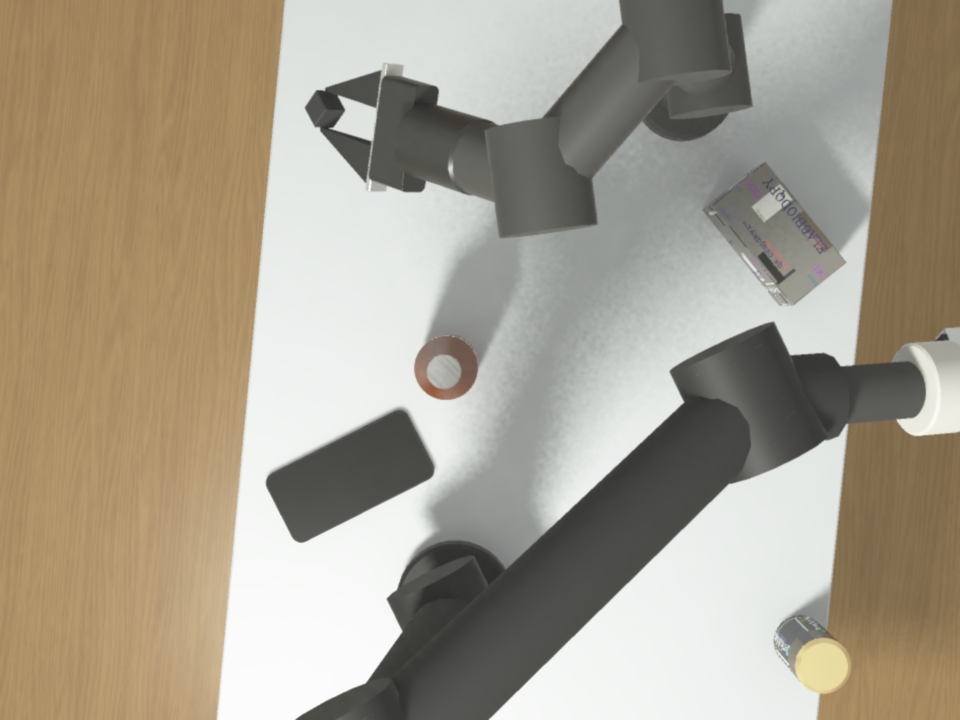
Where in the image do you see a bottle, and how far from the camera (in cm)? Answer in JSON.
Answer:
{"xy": [446, 367], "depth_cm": 158.3}

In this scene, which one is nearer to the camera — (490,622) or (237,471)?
(490,622)

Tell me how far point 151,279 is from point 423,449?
2.721 ft

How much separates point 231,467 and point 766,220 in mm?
1044

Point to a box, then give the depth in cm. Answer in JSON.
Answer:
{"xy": [774, 236], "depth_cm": 172.8}

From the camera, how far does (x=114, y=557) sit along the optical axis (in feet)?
8.254

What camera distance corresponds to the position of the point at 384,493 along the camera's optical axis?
1810 millimetres

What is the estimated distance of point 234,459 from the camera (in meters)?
2.512

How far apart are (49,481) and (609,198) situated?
1072mm

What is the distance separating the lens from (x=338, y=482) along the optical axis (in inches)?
71.24

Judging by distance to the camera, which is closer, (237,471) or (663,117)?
(663,117)

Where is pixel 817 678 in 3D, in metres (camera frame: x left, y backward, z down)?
(-0.319, -1.688, 0.301)

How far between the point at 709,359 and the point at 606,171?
484 mm

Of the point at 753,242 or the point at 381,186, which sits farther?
the point at 753,242

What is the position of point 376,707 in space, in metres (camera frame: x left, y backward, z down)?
(0.070, -1.210, 0.235)

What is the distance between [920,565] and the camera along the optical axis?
251.5cm

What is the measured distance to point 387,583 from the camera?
1.821 metres

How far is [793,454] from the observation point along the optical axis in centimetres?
136.4

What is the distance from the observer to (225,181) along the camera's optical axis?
8.202ft
